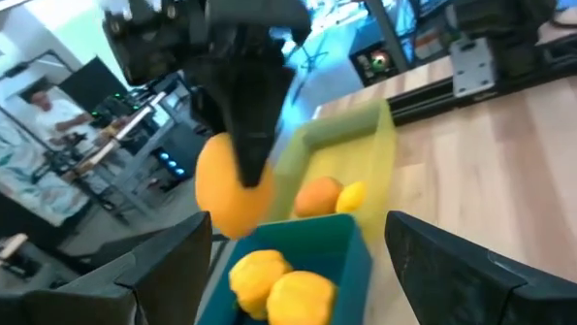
Operator: To close the sideways distance to the lemon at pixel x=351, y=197, should the arm shift right or left as seen by the wrist camera?
Robot: right
Operator: Starting at the yellow pepper at pixel x=263, y=266 in the picture, which direction, left or right, leads horizontally to the lemon?
Robot: right
